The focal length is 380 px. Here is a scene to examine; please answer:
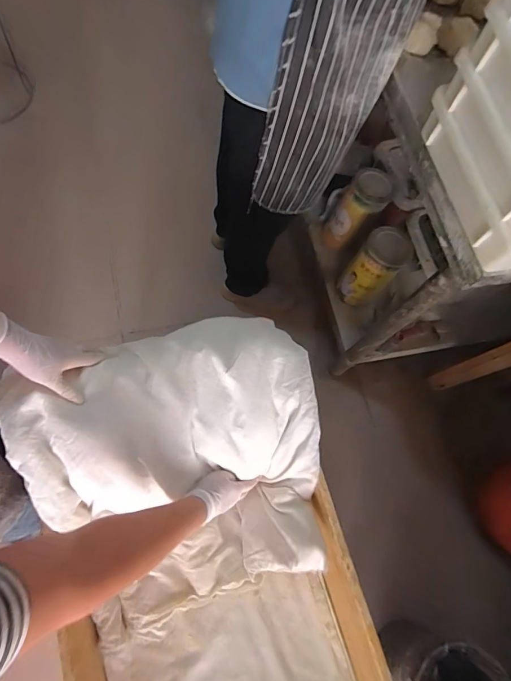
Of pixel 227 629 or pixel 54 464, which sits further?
pixel 227 629

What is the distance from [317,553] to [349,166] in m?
1.36

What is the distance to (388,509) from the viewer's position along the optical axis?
1.35 m

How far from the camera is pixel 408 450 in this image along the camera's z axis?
1.43 meters

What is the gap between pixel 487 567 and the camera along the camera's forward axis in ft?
3.93

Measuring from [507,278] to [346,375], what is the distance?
931 mm

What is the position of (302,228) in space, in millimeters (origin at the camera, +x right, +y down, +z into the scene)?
(153, -379, 1400)

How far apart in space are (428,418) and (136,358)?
1226 millimetres

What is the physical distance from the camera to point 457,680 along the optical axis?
1.00 m

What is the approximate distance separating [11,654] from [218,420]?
35.5 centimetres

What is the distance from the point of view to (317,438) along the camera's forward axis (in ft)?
1.82

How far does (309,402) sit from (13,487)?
58.5 centimetres

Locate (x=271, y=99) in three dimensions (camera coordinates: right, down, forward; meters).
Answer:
(0.022, -0.426, 0.737)

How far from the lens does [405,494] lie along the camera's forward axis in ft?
4.49

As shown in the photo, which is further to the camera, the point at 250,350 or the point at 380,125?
the point at 380,125

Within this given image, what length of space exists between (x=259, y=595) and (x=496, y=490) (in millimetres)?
999

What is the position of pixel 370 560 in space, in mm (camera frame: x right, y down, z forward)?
(382, 750, 1243)

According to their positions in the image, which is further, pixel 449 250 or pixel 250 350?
pixel 449 250

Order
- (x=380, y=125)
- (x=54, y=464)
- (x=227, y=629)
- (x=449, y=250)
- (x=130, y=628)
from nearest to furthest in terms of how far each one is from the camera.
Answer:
(x=54, y=464) → (x=130, y=628) → (x=227, y=629) → (x=449, y=250) → (x=380, y=125)

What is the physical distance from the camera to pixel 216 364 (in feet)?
1.85

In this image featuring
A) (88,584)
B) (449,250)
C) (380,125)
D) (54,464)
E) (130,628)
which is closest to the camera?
(88,584)

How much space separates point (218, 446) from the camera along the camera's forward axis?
547 millimetres

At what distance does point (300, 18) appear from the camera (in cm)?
62.5
